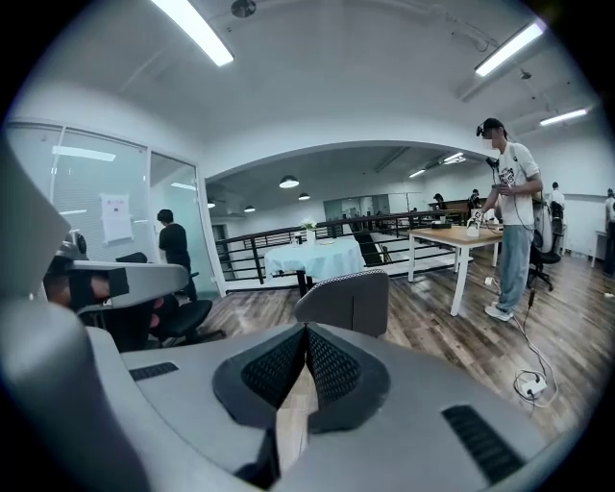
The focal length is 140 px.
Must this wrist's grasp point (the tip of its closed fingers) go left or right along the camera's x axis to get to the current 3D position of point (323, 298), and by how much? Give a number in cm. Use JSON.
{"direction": "right", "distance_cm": 5.8}

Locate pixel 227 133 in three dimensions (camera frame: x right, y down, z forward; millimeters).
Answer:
(-1418, -2064, 1921)

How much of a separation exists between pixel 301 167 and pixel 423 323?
566.5 cm

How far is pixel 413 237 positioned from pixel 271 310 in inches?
85.01

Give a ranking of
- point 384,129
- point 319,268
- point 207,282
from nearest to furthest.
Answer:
point 319,268 → point 384,129 → point 207,282

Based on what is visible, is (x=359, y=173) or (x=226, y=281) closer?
(x=226, y=281)

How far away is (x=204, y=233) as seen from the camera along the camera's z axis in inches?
81.83

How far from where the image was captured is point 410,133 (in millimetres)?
1673

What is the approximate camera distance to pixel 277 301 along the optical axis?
1977 mm

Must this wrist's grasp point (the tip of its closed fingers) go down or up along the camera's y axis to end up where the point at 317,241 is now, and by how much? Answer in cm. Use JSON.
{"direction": "up", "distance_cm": 16.7}

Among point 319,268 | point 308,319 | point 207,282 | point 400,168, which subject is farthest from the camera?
point 400,168

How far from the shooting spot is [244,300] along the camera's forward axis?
6.940ft

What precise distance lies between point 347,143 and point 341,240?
154.0 cm

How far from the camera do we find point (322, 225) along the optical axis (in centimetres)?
216.7

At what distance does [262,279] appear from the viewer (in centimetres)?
248.3

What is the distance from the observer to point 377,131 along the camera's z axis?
1.745 meters

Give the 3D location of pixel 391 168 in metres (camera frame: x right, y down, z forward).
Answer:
(3.273, -3.222, 4.765)

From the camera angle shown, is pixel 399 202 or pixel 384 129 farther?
pixel 399 202

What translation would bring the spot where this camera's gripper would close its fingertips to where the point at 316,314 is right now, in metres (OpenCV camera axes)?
(0.038, 0.180, 0.392)

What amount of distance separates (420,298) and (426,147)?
99.20 inches

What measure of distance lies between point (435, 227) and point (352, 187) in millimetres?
4048

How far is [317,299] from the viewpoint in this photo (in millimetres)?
467

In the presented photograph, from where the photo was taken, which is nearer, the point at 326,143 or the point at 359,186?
the point at 326,143

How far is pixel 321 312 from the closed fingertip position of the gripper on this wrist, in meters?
0.428

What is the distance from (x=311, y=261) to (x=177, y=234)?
84.06 inches

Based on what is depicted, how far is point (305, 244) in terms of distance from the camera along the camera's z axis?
5.678ft

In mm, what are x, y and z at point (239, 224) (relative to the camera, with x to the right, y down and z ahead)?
(-2812, -1080, 5566)
